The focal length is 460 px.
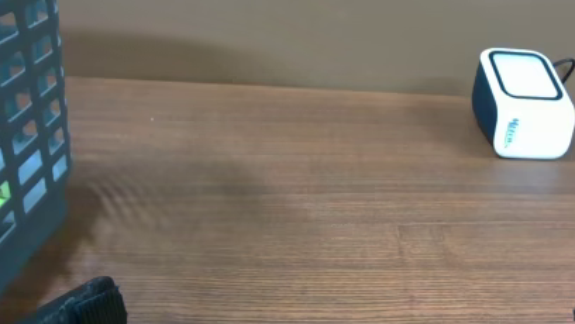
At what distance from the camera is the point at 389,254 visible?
357mm

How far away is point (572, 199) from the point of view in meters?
0.414

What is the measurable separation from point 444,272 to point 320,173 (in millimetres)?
159

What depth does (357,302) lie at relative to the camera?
0.319 m

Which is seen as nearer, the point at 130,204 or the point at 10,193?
the point at 10,193

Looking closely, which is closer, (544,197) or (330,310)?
(330,310)

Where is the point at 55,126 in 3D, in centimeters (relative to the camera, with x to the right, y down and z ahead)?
(-16.4, -2.6, 35.3)

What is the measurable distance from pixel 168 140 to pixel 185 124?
1.49 inches

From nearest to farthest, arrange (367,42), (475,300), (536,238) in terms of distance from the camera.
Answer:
(475,300) → (536,238) → (367,42)

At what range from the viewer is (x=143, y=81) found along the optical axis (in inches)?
24.95

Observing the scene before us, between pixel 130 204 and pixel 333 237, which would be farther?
pixel 130 204

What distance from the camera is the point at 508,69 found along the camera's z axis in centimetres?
49.1

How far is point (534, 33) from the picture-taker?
1.848 ft

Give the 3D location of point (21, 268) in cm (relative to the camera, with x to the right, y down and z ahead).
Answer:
(-18.1, 7.3, 34.8)

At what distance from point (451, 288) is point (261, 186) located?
0.193 metres

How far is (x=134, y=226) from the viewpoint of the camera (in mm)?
389

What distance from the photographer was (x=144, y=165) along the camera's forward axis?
465mm

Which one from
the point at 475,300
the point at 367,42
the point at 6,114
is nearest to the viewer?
the point at 6,114

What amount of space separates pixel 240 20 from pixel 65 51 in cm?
23.4

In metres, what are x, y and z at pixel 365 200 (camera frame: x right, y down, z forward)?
(0.072, 0.035, 0.416)

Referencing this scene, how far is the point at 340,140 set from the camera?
0.508 meters

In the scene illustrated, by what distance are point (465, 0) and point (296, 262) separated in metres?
0.408

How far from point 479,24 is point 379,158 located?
0.822 ft
